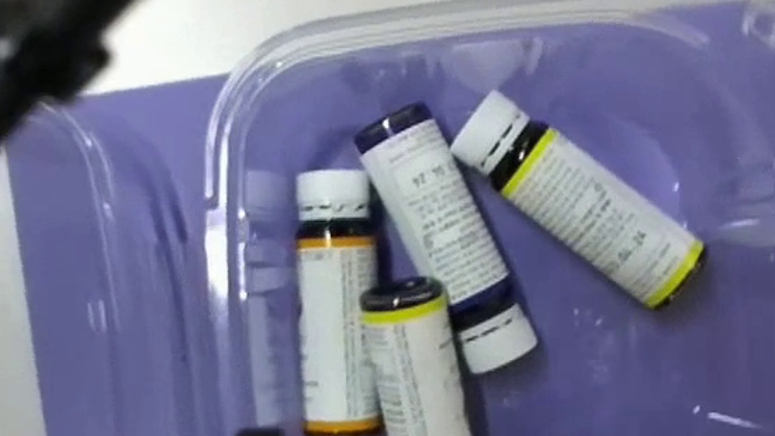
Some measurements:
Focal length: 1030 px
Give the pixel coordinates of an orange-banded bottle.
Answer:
column 338, row 314
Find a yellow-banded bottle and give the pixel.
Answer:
column 583, row 204
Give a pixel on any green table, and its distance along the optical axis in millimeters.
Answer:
I can't see the green table here.
